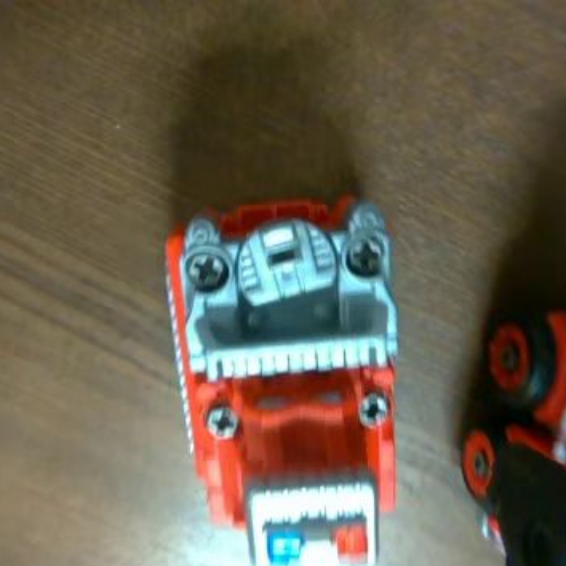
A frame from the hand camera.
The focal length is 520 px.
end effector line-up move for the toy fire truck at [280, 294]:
16 millimetres right / 16 millimetres up
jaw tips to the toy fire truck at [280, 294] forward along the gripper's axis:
45 millimetres
